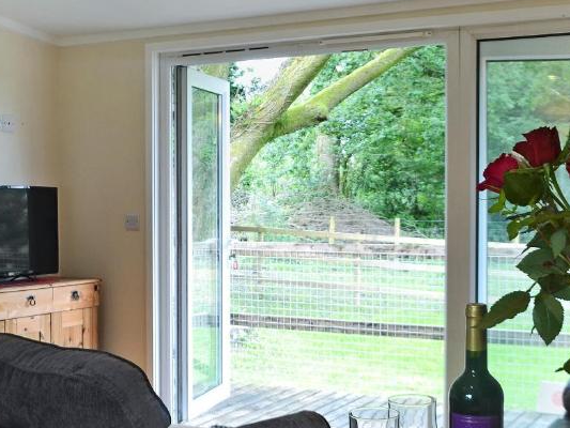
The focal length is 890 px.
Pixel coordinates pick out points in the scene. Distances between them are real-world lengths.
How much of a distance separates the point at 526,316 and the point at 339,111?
3827 millimetres

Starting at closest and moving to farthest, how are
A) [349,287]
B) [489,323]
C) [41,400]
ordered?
[489,323] < [41,400] < [349,287]

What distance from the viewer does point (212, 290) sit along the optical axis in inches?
227

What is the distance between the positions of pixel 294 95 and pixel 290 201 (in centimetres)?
94

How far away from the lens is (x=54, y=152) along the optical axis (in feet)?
18.3

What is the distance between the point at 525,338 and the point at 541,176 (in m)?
3.65

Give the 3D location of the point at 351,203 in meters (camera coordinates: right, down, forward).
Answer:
(0.56, -0.09, 7.82)

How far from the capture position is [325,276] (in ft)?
24.9

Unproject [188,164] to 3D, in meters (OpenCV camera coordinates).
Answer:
(-0.59, -0.30, 5.45)

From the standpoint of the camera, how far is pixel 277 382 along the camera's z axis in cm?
751

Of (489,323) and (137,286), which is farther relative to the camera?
(137,286)

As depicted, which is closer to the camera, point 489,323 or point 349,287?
point 489,323

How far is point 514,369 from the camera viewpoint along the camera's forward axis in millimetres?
4602

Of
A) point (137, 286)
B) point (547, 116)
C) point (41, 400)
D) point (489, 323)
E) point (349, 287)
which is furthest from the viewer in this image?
point (349, 287)

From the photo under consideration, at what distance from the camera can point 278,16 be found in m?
5.04

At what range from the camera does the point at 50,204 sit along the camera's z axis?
5181 millimetres

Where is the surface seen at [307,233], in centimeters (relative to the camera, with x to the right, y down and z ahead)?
(19, 17, 771)

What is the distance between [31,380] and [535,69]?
3.12 metres

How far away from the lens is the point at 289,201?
26.0 feet

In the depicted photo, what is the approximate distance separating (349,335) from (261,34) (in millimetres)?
3235

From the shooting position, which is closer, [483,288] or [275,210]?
[483,288]

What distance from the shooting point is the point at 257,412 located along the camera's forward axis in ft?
19.8

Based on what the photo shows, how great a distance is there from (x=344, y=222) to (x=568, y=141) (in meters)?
6.66
